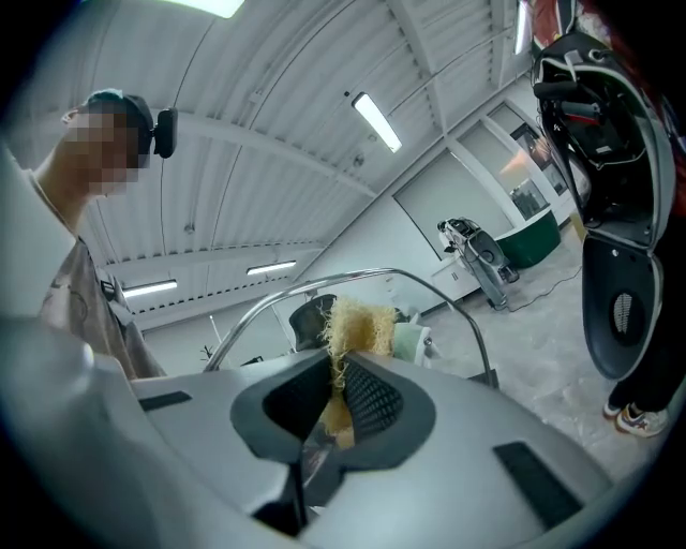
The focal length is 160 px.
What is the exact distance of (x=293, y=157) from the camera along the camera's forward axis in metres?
1.521

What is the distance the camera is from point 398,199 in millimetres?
3250

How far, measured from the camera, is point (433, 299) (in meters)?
2.998

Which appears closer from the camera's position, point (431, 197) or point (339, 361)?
point (339, 361)

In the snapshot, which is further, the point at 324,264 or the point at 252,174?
the point at 324,264

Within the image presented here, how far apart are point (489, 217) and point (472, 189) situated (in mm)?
620

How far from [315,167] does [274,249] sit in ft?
6.290

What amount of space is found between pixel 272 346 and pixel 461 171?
6092mm

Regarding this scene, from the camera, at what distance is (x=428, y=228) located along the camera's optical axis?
299.8 cm

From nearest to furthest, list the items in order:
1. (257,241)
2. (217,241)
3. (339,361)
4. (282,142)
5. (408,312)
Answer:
(339,361)
(282,142)
(217,241)
(257,241)
(408,312)

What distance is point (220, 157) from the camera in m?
1.181

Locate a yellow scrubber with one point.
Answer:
[359,323]

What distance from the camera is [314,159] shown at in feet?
5.852

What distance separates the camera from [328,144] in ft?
5.834

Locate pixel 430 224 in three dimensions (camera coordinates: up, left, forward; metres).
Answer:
(0.907, -1.790, 2.965)

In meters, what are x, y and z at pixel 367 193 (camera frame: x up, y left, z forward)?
(1.498, -0.501, 2.992)

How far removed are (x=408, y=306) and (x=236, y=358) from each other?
168.78 inches

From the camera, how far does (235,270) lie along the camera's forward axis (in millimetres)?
3195
